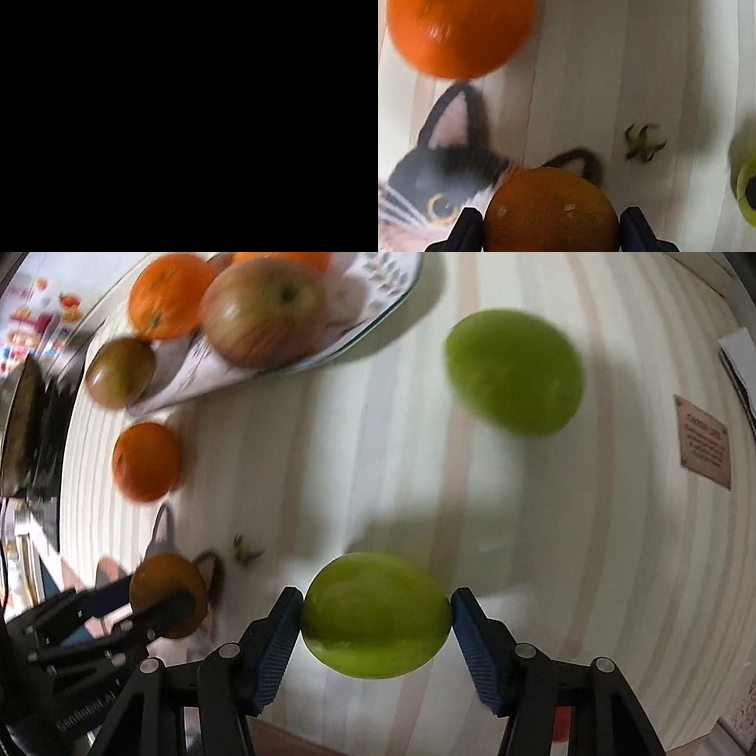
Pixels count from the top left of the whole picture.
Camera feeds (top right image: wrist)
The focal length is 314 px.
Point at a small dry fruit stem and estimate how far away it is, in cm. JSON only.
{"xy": [642, 142], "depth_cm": 15.9}
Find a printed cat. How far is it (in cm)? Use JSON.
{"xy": [425, 193], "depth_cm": 14.7}
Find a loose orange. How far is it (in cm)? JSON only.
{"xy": [460, 6], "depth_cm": 10.1}
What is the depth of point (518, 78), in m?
0.151
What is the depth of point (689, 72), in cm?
16.1
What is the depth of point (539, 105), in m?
0.152
